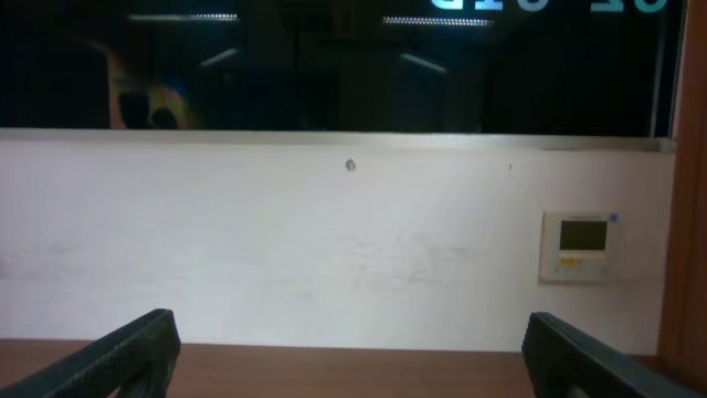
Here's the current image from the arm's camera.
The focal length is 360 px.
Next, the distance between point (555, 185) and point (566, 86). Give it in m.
It comes to 0.184 m.
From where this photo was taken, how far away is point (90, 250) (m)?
It's about 0.647 m away.
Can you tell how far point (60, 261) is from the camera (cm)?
Approximately 64.9 cm.
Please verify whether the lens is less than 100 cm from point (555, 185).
Yes
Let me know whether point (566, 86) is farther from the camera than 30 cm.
Yes
